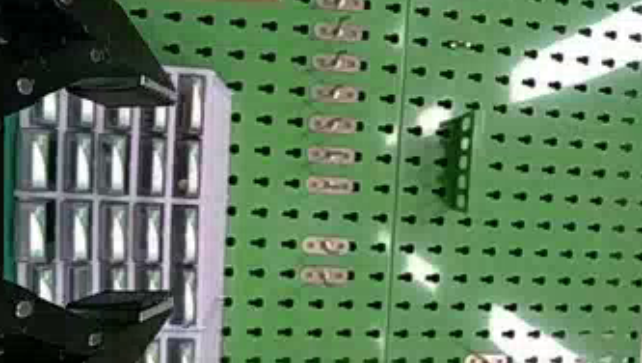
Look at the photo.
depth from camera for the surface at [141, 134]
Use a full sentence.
The surface at [141, 134] has a depth from the camera of 589 millimeters.
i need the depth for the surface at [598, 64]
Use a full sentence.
The distance from the camera to the surface at [598, 64] is 791 millimeters.
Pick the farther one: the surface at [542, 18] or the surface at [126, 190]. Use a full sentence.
Depth comparison of the surface at [542, 18] and the surface at [126, 190]: the farther is the surface at [542, 18].
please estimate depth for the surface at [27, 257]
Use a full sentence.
The surface at [27, 257] has a depth from the camera of 550 millimeters.
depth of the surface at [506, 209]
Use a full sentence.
The surface at [506, 209] appears at a camera distance of 786 millimeters.
